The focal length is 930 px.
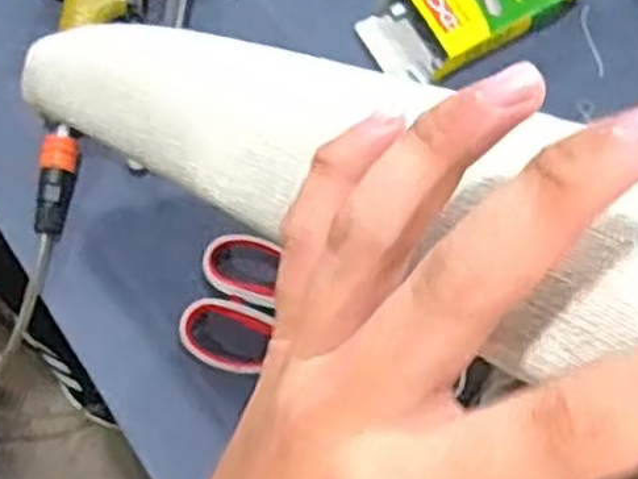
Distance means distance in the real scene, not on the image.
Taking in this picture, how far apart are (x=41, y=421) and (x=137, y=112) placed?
3.657 feet

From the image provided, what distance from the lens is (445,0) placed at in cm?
74.4

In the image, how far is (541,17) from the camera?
0.747 meters

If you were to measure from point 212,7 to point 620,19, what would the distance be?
33.6cm

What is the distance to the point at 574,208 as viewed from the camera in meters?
0.185

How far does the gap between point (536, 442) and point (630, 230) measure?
6.0cm

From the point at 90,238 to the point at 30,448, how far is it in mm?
827

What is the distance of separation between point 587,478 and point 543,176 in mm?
59

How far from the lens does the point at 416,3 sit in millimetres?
750

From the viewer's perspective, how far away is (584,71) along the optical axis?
754 mm

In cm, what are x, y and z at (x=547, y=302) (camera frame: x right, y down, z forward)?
(5.4, 1.5, 22.7)

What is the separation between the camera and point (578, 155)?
18.6cm

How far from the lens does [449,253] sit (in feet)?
0.648

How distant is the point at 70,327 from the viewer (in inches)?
28.40

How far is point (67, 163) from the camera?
0.707 m

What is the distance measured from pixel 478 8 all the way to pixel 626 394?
599 mm

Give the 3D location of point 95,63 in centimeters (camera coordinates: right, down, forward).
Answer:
(-11.2, -8.8, 45.7)

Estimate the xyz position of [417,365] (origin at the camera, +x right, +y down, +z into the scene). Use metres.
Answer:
(0.021, 0.026, 0.202)
